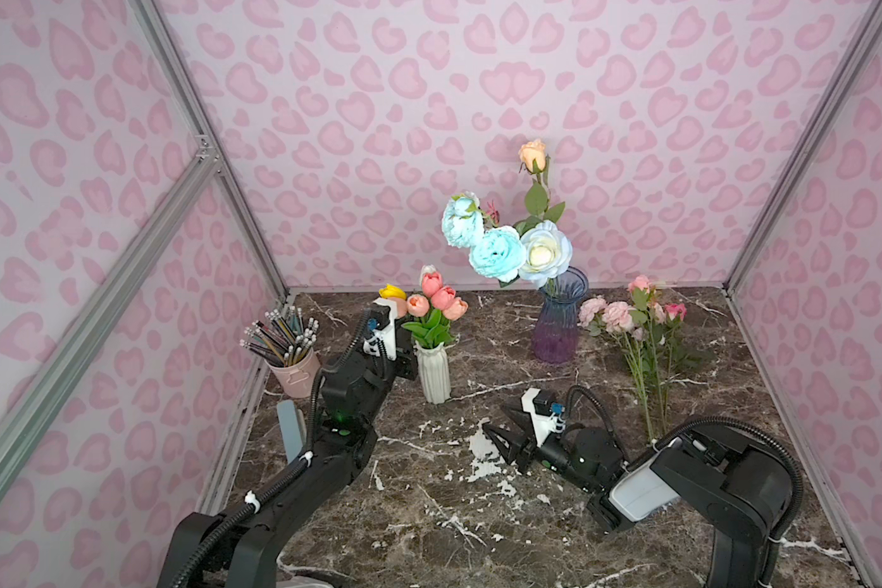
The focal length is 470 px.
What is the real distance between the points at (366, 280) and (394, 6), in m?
0.643
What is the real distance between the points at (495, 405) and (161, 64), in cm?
87.4
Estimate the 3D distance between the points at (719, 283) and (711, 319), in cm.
14.8
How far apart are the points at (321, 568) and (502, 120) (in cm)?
89.5
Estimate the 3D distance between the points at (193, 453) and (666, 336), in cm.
103.7
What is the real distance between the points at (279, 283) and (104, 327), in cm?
58.9
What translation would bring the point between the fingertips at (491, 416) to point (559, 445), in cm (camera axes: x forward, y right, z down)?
-5.9, 10.9, 3.7
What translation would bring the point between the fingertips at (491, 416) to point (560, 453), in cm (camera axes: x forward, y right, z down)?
-6.6, 11.0, 4.9
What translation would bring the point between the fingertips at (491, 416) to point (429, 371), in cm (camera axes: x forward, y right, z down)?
8.4, -11.9, -7.2
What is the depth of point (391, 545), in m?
0.836
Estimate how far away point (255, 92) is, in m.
0.893
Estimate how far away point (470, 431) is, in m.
0.975
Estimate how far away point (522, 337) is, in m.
1.131
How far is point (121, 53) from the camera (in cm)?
74.0
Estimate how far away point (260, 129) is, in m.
0.947
